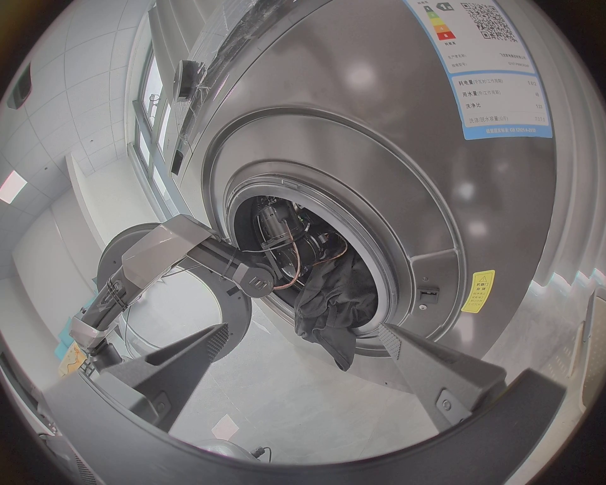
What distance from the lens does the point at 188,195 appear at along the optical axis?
33.7 cm

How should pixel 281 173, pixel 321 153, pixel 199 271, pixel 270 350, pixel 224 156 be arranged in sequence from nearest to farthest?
pixel 321 153 → pixel 281 173 → pixel 224 156 → pixel 199 271 → pixel 270 350

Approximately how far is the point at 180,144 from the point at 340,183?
0.281 m

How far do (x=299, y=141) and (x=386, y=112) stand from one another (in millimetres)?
73

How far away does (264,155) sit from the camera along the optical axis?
15.7 centimetres

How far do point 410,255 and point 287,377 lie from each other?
646 millimetres

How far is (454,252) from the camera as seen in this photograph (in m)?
0.097

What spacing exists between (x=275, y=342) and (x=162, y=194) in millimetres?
3412

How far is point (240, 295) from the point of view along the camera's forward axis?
394 mm

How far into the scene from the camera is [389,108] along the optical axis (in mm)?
72

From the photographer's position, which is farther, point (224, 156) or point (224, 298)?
point (224, 298)

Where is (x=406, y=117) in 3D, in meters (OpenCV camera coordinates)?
(0.059, -0.072, 0.070)

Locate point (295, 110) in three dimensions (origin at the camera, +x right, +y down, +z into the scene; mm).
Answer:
(-6, -101, 105)

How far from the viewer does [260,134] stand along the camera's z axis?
13.9 cm

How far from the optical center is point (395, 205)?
0.368 ft

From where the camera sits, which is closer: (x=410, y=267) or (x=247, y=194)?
(x=410, y=267)

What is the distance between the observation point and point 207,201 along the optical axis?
11.59 inches
